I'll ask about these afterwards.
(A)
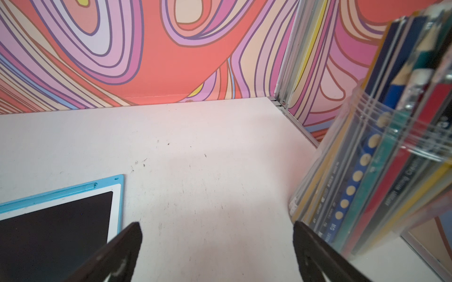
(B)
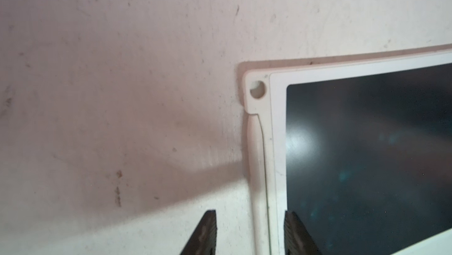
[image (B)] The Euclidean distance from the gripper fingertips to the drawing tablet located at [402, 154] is 11.5 cm.
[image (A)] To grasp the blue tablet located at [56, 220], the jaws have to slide left.
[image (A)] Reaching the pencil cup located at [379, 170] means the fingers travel 10.8 cm right, 2.2 cm up and 2.7 cm forward.
